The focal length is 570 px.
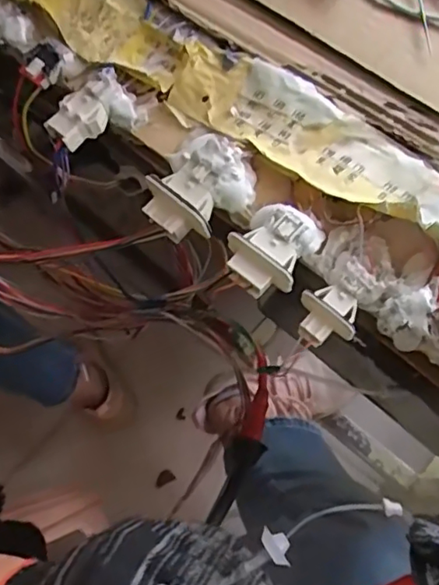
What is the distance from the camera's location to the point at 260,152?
1.039ft

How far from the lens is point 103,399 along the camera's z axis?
40.57 inches

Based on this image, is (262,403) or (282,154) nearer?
(282,154)

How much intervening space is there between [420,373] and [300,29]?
8.80 inches

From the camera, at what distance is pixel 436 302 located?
274mm

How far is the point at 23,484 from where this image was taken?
3.555 feet

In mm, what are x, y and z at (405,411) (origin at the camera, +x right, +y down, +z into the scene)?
(151, 97, 457)

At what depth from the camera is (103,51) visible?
1.187 feet

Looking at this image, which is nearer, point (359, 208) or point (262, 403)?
point (359, 208)

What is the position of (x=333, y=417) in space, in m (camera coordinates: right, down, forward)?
(0.165, 0.179, 0.816)

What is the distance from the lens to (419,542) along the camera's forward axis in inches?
10.29

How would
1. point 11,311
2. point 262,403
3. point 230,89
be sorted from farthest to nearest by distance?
1. point 11,311
2. point 262,403
3. point 230,89

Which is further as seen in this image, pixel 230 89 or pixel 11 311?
pixel 11 311

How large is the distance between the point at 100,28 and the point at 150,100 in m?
0.065

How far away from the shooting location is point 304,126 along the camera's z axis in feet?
1.046

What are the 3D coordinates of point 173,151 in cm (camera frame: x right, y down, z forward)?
(-2.7, -8.3, 33.4)

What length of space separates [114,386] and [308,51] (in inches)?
33.01

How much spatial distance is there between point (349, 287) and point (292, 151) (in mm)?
87

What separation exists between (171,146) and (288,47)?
0.096 meters

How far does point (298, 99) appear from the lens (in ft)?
1.063

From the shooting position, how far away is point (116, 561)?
263 millimetres

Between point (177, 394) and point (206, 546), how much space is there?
788 mm

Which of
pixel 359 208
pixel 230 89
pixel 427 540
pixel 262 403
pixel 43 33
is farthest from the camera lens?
pixel 262 403
